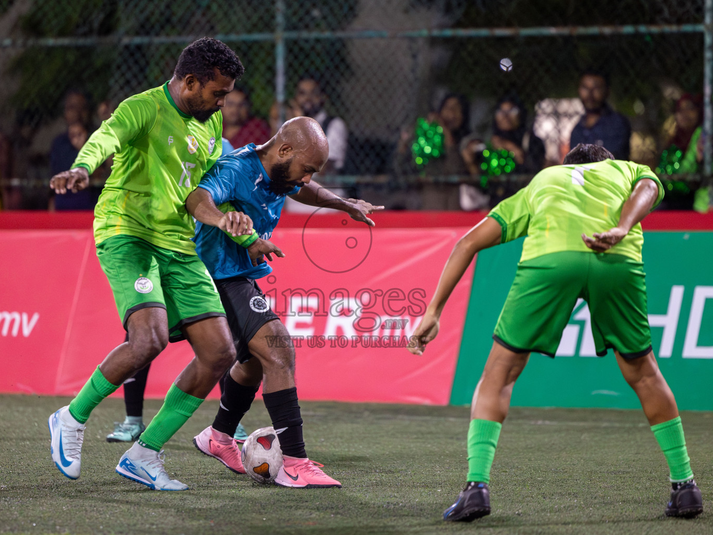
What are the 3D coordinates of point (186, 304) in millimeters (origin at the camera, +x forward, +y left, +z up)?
(8800, 835, -183)

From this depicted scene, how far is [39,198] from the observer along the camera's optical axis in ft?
67.4

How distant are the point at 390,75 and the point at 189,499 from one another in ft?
37.1

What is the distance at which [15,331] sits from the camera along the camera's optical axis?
49.2 ft

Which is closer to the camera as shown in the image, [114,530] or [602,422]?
[114,530]

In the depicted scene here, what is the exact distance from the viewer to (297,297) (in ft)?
48.3

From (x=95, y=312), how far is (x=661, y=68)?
246 inches

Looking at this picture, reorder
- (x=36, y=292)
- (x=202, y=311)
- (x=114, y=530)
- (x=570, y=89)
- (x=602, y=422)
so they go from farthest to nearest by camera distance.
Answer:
(x=570, y=89) → (x=36, y=292) → (x=602, y=422) → (x=202, y=311) → (x=114, y=530)

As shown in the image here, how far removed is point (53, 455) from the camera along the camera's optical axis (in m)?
8.37

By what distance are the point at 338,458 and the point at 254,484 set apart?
1382 millimetres

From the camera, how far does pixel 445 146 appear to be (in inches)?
688

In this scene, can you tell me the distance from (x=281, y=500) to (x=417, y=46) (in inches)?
434

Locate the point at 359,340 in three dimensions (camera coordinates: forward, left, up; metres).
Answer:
(14.33, -0.03, -0.59)

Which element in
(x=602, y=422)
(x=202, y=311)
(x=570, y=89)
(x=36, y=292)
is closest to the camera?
(x=202, y=311)

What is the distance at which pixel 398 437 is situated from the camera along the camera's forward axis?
38.0 ft

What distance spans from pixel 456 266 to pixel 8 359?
27.4 feet

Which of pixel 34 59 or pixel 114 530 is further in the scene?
pixel 34 59

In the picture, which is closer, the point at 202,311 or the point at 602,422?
the point at 202,311

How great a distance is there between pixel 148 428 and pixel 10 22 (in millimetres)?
13656

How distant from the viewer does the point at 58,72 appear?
66.9 ft

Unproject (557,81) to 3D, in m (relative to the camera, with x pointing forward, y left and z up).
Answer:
(18.15, -2.03, 1.88)

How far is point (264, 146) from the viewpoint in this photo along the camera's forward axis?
351 inches

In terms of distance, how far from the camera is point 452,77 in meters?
19.6
